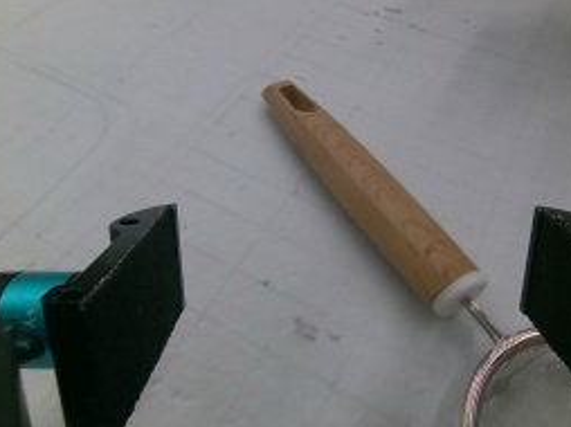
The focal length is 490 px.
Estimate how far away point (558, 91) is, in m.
0.241
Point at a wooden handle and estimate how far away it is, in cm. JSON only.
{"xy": [439, 273], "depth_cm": 14.8}
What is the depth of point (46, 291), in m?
0.075
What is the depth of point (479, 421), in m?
0.139
